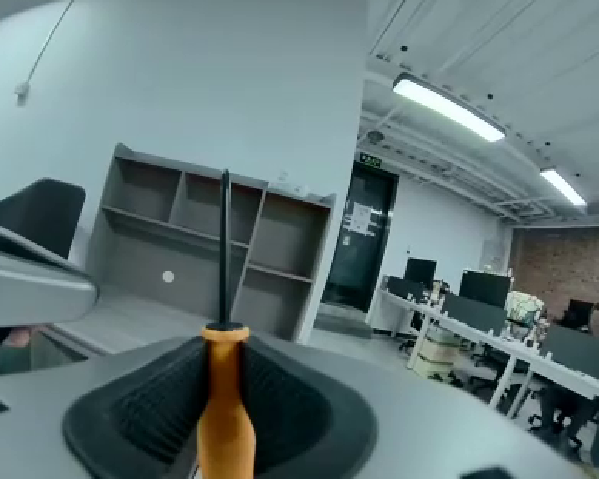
closest to lens, point (x=227, y=424) or point (x=384, y=318) = Point (x=227, y=424)
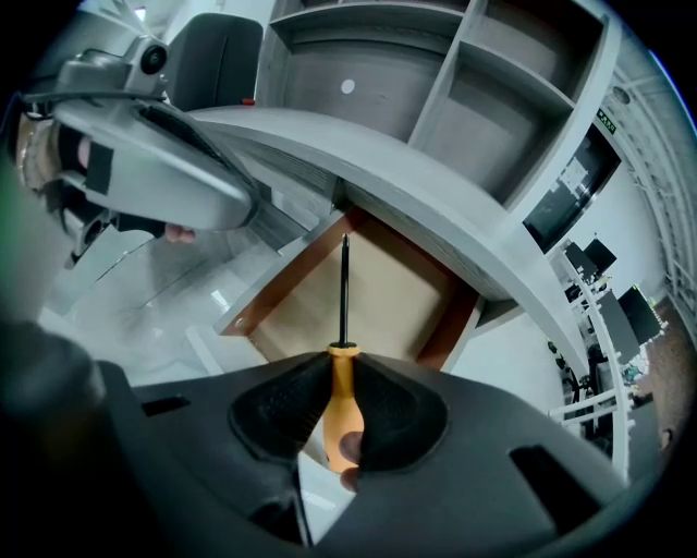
closest to lens, point (x=347, y=198) or point (x=380, y=267) = Point (x=347, y=198)
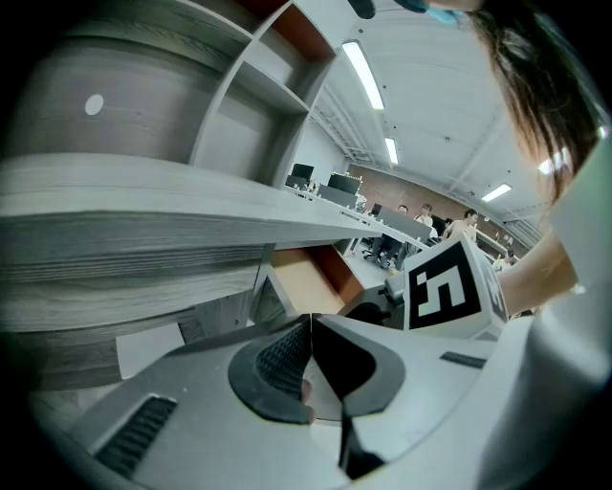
closest to lens, point (x=374, y=189) or point (x=336, y=136) = Point (x=336, y=136)
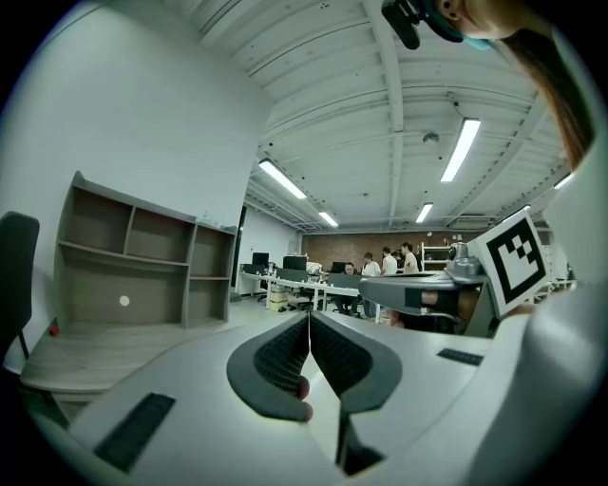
closest to lens, point (x=370, y=180) or point (x=290, y=179) = Point (x=290, y=179)
